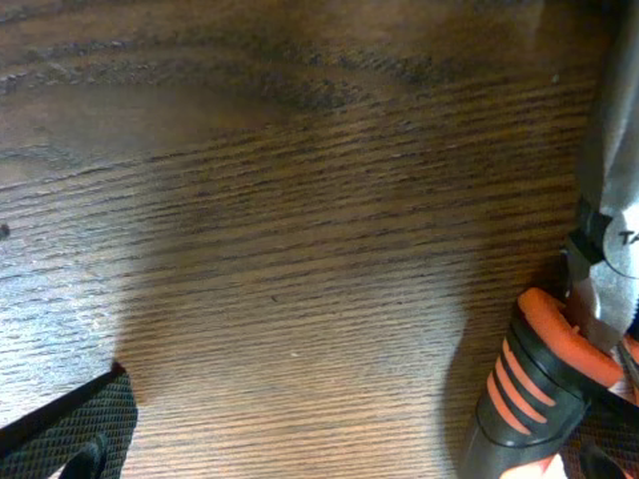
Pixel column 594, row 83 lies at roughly 6.1 centimeters from the camera.
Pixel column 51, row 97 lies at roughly 6.8 centimeters from the camera.
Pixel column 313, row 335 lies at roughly 8.9 centimeters from the camera.
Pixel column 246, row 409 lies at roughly 10.2 centimeters from the camera.
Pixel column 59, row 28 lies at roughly 6.2 centimeters from the camera.
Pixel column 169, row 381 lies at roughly 9.8 centimeters from the camera.
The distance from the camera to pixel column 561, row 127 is 6.5 centimeters.
